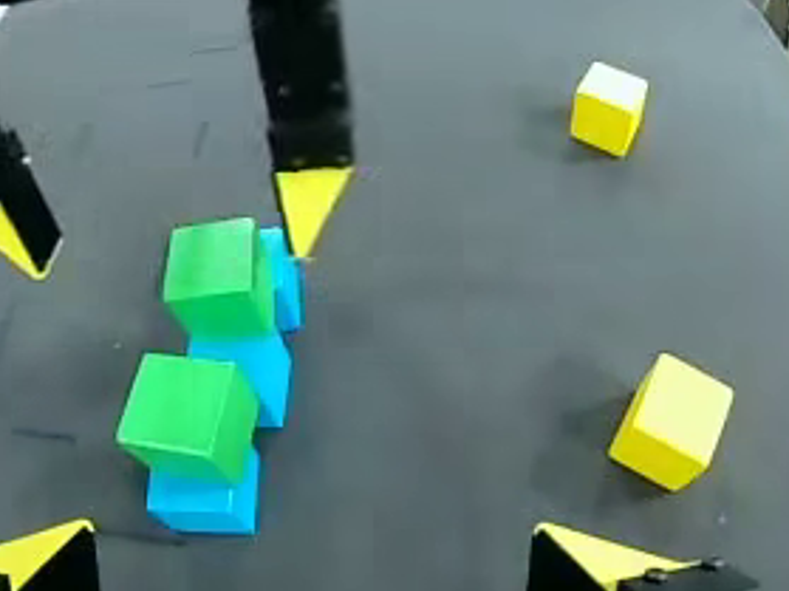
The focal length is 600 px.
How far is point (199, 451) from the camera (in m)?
0.157
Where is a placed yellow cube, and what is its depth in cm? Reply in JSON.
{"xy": [612, 97], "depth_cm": 23.7}
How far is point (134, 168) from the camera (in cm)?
31.7
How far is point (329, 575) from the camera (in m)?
0.188
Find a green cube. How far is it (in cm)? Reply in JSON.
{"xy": [216, 275], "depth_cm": 18.8}
